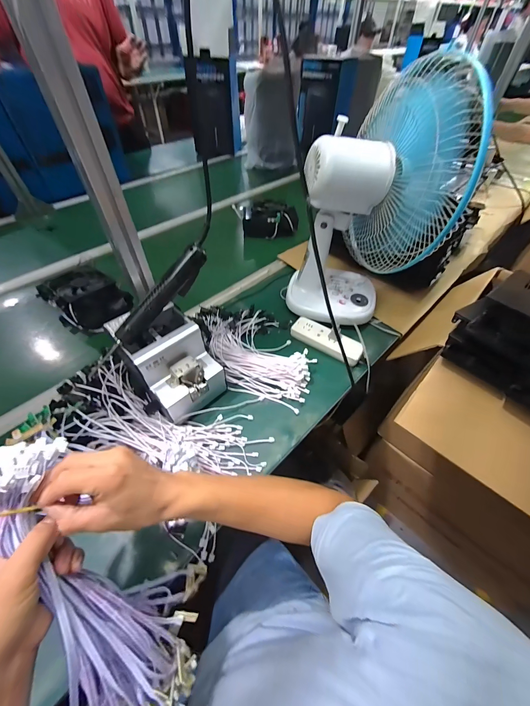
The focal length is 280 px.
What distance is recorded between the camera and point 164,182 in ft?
4.90

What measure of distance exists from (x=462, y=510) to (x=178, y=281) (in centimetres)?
163.5

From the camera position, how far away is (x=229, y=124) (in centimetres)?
139.1

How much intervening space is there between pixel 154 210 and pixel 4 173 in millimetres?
676

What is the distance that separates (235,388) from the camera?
1.897 feet

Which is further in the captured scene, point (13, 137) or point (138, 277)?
point (13, 137)

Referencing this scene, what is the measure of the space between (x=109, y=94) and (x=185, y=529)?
1.83m

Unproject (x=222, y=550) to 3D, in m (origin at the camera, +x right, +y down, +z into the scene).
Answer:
(-0.089, 0.417, 0.586)

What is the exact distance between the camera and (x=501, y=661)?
155 mm

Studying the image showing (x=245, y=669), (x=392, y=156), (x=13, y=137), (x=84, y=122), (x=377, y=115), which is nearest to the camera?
(x=245, y=669)

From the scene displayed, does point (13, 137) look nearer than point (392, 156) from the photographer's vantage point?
No

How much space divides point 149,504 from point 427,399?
1.572ft

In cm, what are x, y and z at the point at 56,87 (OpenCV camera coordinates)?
(-23.9, -30.4, 31.8)

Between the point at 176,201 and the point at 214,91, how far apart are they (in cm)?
53.8

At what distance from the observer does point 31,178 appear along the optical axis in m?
1.02

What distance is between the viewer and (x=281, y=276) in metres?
0.80

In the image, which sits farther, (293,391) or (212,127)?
(212,127)

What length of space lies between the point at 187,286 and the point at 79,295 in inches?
14.04

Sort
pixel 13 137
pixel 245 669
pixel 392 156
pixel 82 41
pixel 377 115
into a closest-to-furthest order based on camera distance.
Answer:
pixel 245 669 → pixel 392 156 → pixel 377 115 → pixel 13 137 → pixel 82 41

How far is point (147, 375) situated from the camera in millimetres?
458

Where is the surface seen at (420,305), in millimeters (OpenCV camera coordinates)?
(411, -127, 735)

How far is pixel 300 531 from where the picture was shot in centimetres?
32.9

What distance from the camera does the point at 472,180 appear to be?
1.282 ft
